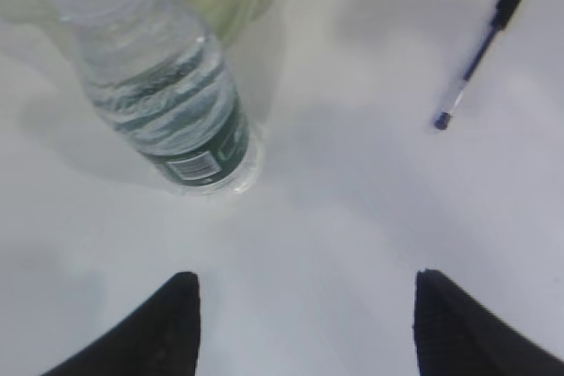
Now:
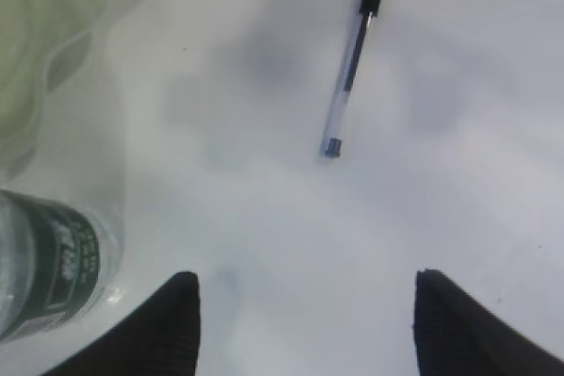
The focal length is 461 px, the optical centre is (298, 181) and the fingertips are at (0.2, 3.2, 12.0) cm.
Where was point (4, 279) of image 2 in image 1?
[217, 105]
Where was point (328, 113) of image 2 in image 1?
[446, 93]
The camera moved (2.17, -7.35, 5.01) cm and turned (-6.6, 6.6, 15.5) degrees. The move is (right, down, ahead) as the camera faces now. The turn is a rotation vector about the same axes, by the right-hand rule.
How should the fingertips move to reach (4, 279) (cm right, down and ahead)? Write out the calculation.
Same point in image 1: (217, 105)
Lens distortion: small
With the camera's turn undone = (217, 105) rotated by (6.6, -6.6, -15.5) degrees = (133, 80)
Disparity in y = 80 - 279 = -199 px
Pixels from centre = 80 - 181 = -101 px
Depth = (focal length * move down - pixels from centre * move ahead) / disparity = (461 * (-7.35) - (-101) * 5.01) / (-199) = (-3388.35 - (-506.01)) / (-199) = -2882.34 / (-199) = 14.5 cm
Right of the camera ~ -9.1 cm
Down from the camera ~ 3.0 cm
Offset = (right, down, depth) - fingertips = (-9.1, 3.0, 14.5) - (0.2, 3.2, 12.0) = (-9.3, -0.2, 2.5) cm
Is that point where the fingertips would close? no
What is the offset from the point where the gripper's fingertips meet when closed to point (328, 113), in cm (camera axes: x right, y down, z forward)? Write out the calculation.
Same point in image 1: (446, 93)
Lens distortion: small
With the camera's turn undone = (446, 93) rotated by (6.6, -6.6, -15.5) degrees = (358, 10)
Disparity in y = 10 - 113 = -103 px
Pixels from centre = 10 - 181 = -171 px
Depth = (focal length * move down - pixels from centre * move ahead) / disparity = (461 * (-7.35) - (-171) * 5.01) / (-103) = (-3388.35 - (-856.71)) / (-103) = -2531.64 / (-103) = 24.6 cm
Right of the camera = (x - centre x) * depth / focal length = (328 - 298) * 24.6 / 461 = 1.6 cm
Down from the camera = (y - centre y) * depth / focal length = (113 - 181) * 24.6 / 461 = -3.6 cm
Offset = (right, down, depth) - fingertips = (1.6, -3.6, 24.6) - (0.2, 3.2, 12.0) = (1.4, -6.8, 12.6) cm
Is that point where the fingertips would close? no
